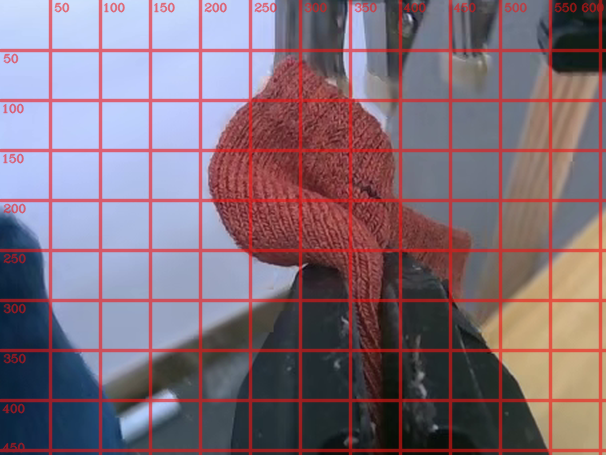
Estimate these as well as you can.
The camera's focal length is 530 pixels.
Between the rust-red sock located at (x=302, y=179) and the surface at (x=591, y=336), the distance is 0.32m.
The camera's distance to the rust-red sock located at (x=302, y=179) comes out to 0.09m.
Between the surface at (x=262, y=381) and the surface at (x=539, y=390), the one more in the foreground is the surface at (x=262, y=381).
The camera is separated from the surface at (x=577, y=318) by 0.36m.
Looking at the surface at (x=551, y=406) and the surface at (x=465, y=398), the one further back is the surface at (x=551, y=406).
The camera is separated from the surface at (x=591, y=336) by 0.34m.
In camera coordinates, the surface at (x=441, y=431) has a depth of 0.06m.
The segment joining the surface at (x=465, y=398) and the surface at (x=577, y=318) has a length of 0.35m.
